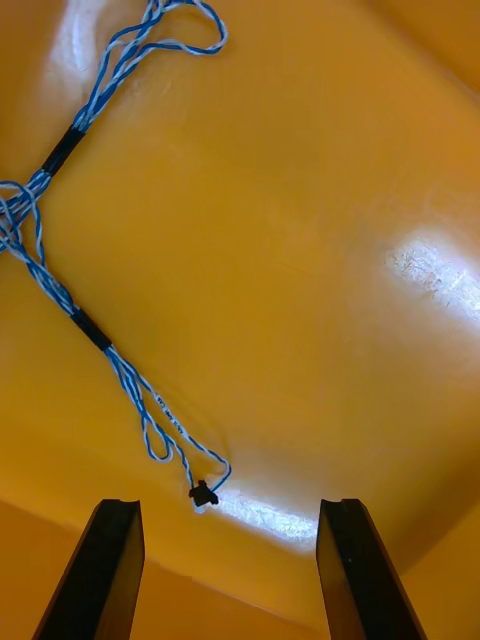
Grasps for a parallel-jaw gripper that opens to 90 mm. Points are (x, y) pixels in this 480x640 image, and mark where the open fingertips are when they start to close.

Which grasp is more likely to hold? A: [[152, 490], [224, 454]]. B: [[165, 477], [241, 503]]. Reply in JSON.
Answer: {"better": "B", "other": "slips"}

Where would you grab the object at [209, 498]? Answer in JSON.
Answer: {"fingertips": [[175, 502], [233, 479]]}

